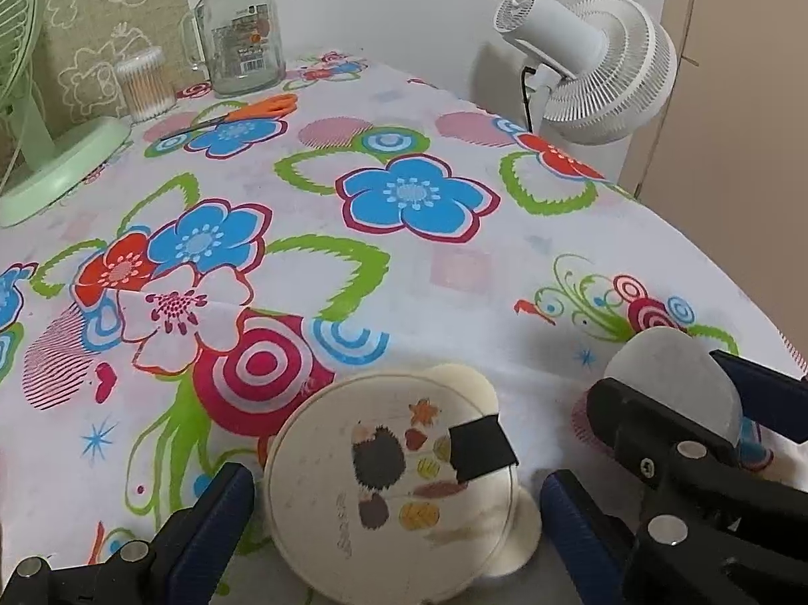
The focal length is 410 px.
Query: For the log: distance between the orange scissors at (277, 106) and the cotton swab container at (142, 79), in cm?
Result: About 18.1 cm
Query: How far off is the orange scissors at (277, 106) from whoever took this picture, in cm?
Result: About 28.9 cm
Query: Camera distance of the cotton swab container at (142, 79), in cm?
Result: About 29.2 cm
